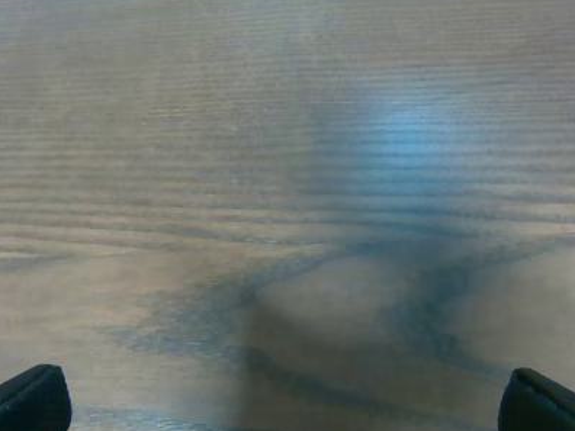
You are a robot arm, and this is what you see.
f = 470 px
Query: Compare the surface at [227, 205] with the surface at [288, 7]: which one is closer to the camera?
Result: The surface at [227, 205].
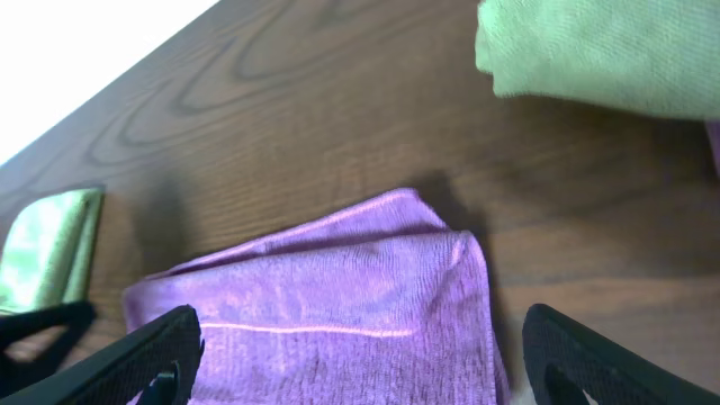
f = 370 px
Query: Compare the surface at [267, 132] with the surface at [574, 127]: which one is closer to the camera?
Result: The surface at [574, 127].
